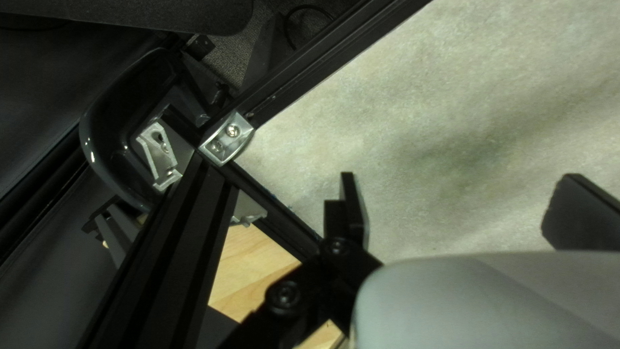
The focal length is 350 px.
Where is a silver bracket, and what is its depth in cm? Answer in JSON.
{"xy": [222, 143], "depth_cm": 22.5}
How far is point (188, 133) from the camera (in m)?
0.215
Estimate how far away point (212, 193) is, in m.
0.211
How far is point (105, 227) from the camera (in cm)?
24.9
